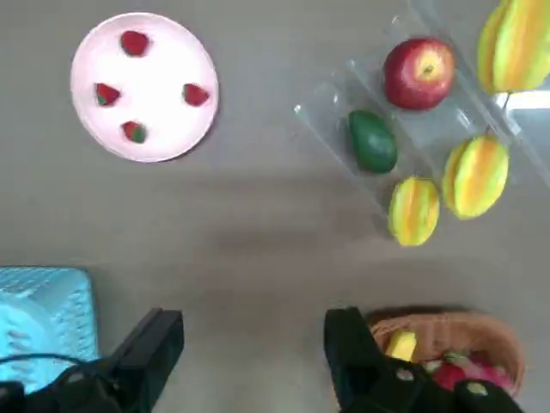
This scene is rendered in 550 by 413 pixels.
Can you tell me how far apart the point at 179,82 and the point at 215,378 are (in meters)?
0.515

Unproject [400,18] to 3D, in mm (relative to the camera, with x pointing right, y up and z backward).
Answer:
(182, 284, -489)

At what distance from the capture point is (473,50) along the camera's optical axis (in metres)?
0.509

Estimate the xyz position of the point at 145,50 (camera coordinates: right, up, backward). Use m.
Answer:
(-0.185, 0.224, -0.464)

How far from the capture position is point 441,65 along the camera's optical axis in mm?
354

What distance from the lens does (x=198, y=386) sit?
0.615 m

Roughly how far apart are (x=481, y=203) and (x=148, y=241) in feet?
1.595

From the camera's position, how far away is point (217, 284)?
568mm

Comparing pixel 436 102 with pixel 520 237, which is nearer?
pixel 436 102

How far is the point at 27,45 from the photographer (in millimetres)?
461

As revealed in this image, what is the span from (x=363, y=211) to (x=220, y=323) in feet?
1.037

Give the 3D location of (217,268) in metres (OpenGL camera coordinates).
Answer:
(-0.101, -0.098, -0.560)

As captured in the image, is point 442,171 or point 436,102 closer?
point 436,102

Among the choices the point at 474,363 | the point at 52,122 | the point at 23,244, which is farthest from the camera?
the point at 474,363

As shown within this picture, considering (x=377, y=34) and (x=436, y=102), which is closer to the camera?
(x=436, y=102)

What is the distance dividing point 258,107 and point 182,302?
0.347 m

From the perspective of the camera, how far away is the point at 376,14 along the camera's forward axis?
0.486 metres

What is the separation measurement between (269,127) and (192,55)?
0.149 metres

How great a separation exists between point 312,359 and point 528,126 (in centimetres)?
55.0

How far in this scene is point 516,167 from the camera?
560mm

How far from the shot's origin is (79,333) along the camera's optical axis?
497 mm

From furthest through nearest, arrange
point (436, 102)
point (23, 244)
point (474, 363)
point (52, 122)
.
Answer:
point (474, 363)
point (23, 244)
point (52, 122)
point (436, 102)

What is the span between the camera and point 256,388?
0.625m
